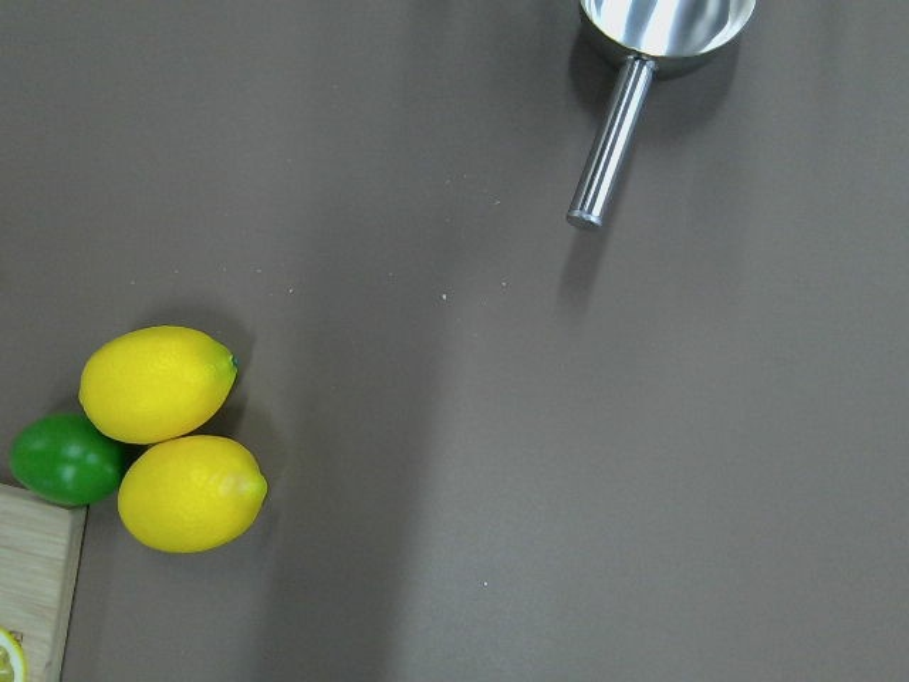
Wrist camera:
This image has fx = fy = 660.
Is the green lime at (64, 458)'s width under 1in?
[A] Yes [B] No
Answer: B
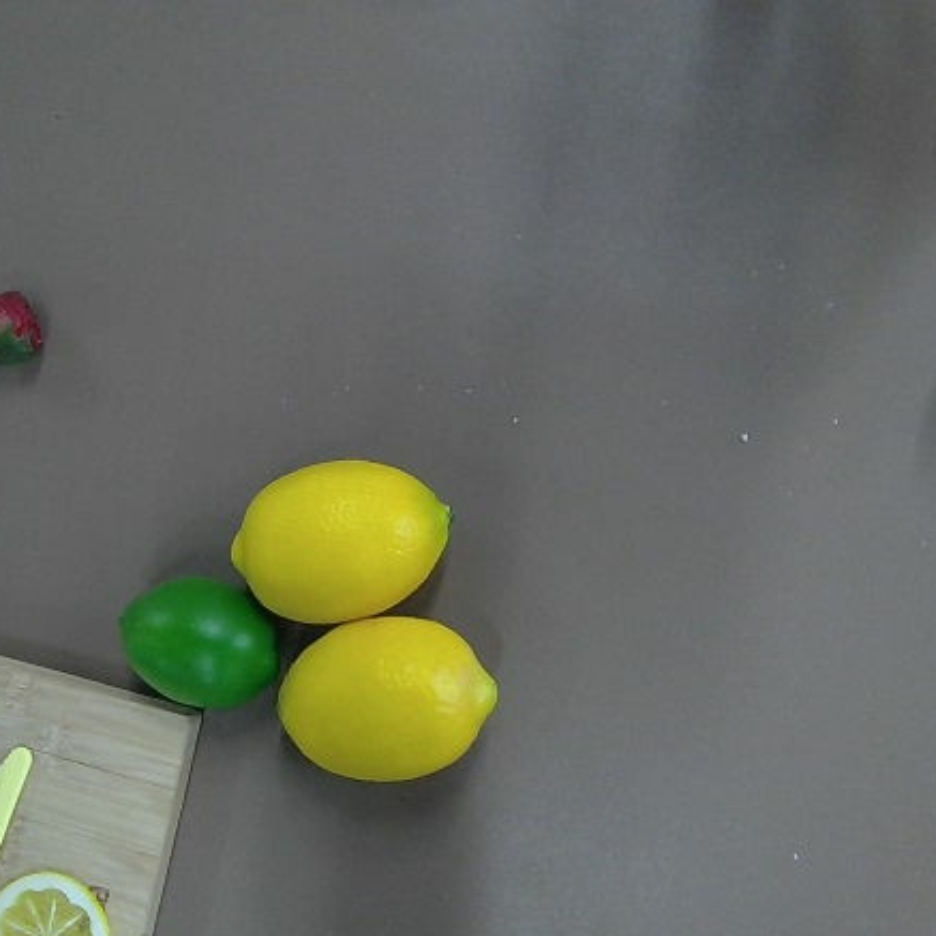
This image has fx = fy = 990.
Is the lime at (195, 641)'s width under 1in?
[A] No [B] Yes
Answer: A
